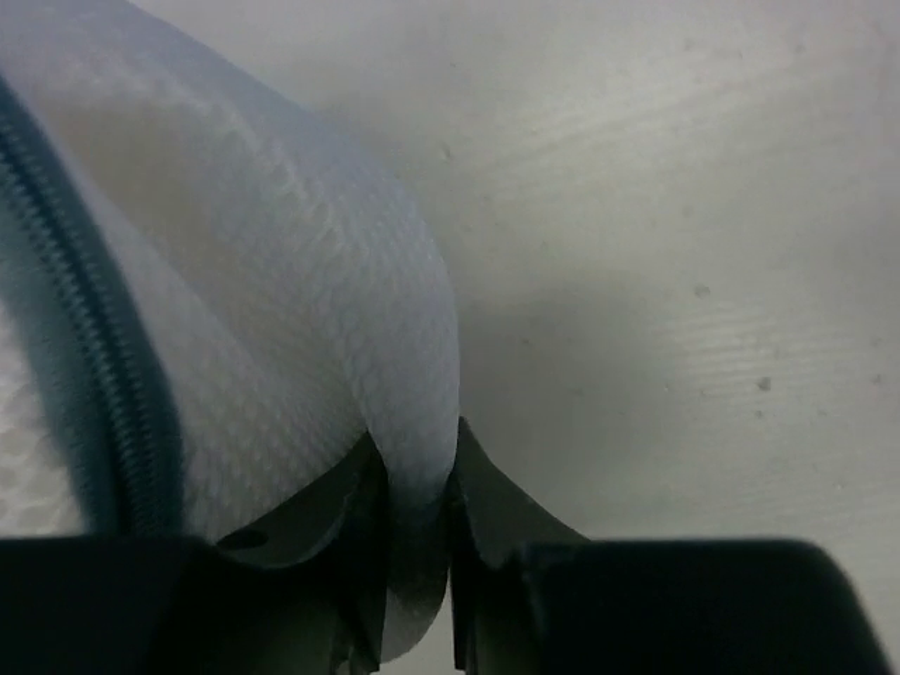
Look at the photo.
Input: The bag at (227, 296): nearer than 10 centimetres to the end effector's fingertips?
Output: Yes.
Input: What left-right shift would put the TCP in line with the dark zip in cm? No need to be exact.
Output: 9 centimetres to the left.
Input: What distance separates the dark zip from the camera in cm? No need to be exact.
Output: Roughly 16 centimetres.
